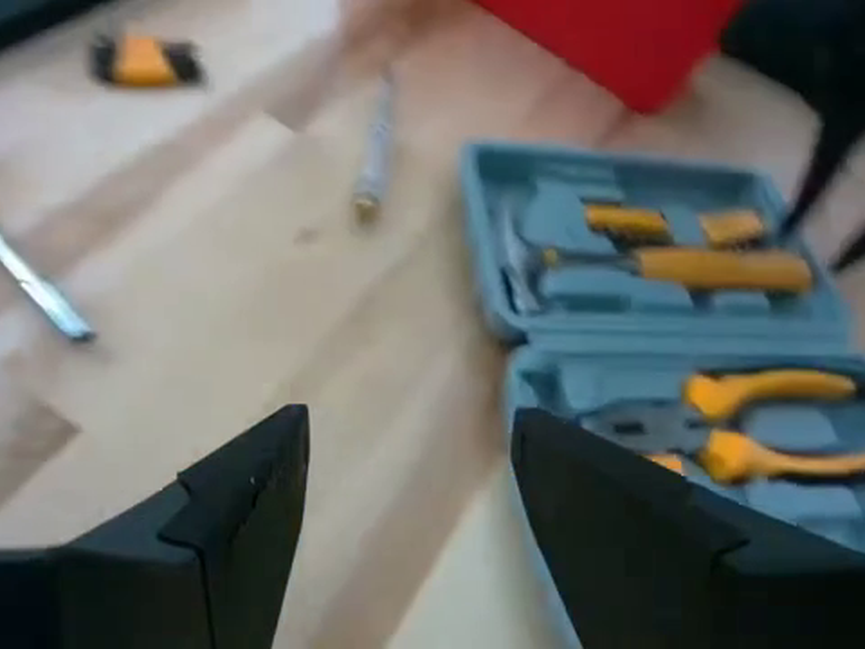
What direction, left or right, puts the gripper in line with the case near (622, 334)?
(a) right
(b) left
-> (a) right
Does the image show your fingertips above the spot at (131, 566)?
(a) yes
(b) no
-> (a) yes
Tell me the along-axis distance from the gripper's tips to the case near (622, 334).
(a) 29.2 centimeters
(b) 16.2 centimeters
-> (b) 16.2 centimeters
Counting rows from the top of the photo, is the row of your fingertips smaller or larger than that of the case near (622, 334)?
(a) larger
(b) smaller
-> (a) larger
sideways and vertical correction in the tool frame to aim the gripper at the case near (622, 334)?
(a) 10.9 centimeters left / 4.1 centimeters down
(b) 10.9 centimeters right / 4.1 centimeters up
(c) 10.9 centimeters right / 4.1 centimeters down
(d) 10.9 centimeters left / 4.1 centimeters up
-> (c) 10.9 centimeters right / 4.1 centimeters down
